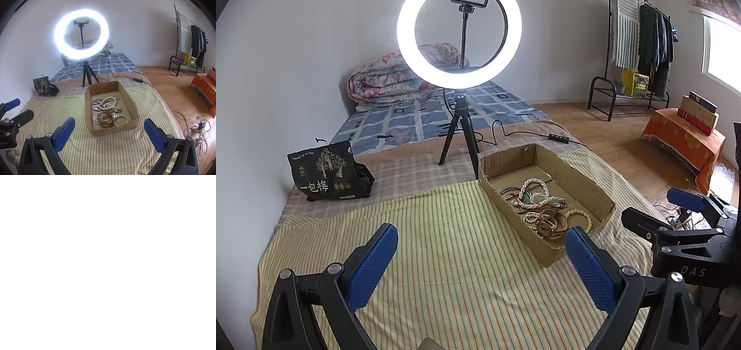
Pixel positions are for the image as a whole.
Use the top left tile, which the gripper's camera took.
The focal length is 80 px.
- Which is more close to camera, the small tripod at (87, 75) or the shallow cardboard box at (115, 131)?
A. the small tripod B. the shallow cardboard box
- B
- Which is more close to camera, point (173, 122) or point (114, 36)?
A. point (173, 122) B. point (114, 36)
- A
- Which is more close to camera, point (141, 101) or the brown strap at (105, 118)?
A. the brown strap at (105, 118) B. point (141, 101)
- A
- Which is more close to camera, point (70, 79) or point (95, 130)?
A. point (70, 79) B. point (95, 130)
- B
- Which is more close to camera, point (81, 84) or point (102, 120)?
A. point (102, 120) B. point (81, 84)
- A
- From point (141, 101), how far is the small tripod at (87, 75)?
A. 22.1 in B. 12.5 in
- B
